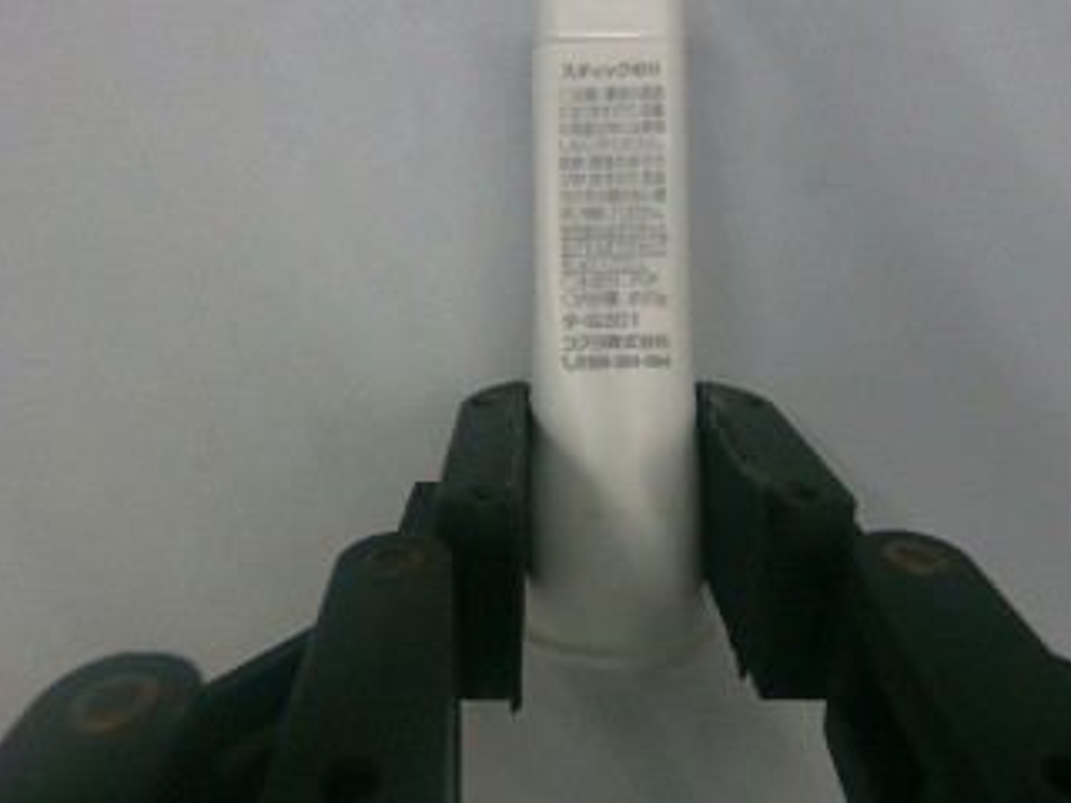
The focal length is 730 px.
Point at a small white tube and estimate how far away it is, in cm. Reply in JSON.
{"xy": [617, 577], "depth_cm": 8.8}
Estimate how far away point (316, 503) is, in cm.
11.4
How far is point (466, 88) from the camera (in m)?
0.111
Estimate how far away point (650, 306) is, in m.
0.087
